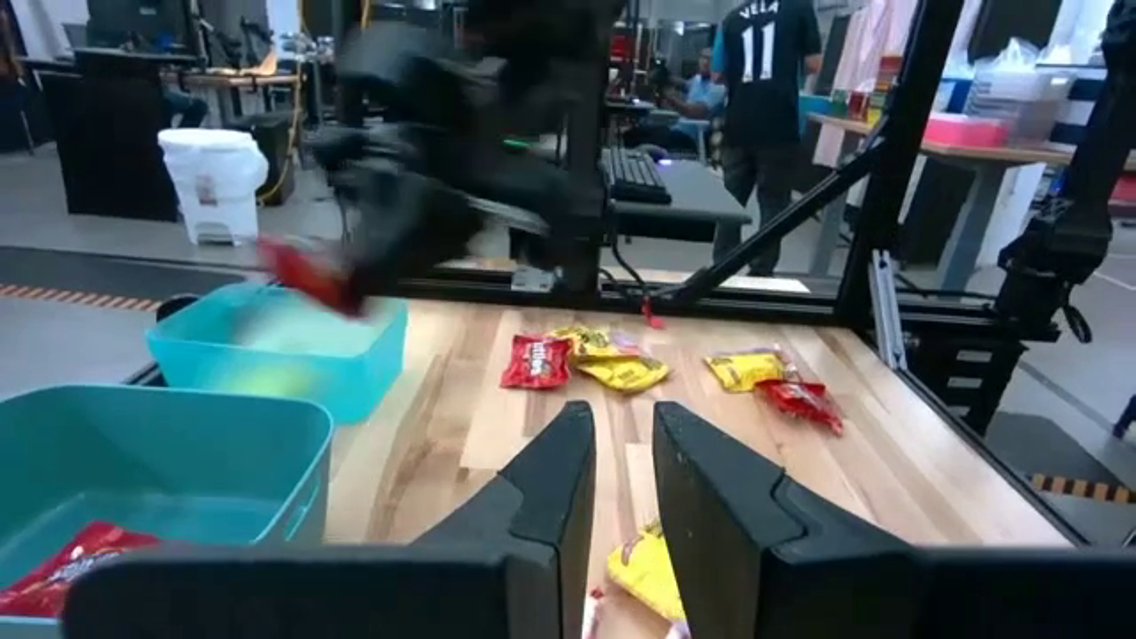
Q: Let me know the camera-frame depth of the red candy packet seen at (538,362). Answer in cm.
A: Approx. 56.7 centimetres
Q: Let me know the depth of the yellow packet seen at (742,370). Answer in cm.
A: Approx. 59.8 centimetres
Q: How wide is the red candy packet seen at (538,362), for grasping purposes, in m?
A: Approx. 0.059 metres
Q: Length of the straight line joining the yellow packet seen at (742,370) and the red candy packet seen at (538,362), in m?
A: Approx. 0.213 metres
